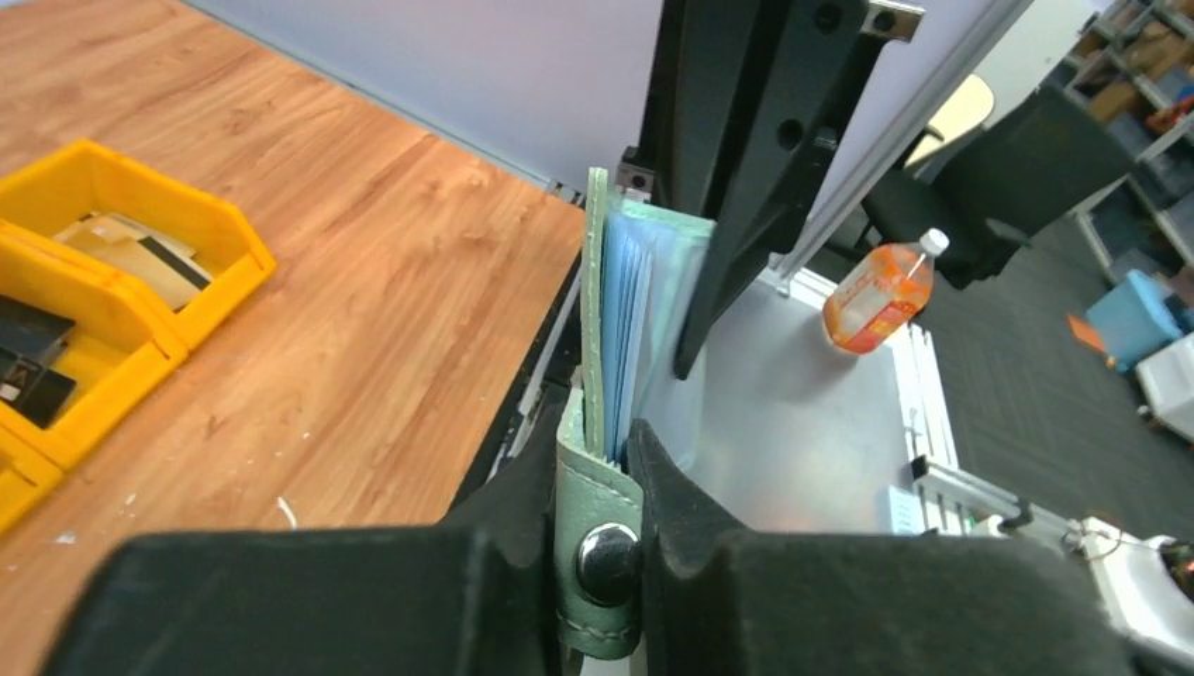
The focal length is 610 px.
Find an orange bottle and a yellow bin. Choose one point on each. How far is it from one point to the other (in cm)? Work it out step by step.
Orange bottle: pixel (880, 296), depth: about 82.0 cm
Yellow bin: pixel (85, 179), depth: about 53.2 cm
Gap in the image plane: about 83.7 cm
Depth gap = 82.0 - 53.2 = 28.8 cm
Total distance = sqrt(gap in the image plane^2 + depth gap^2) = sqrt(83.7^2 + 28.8^2) = 88.5 cm
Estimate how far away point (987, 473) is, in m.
2.20
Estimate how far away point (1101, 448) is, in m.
2.62
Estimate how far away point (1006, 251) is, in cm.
212.9
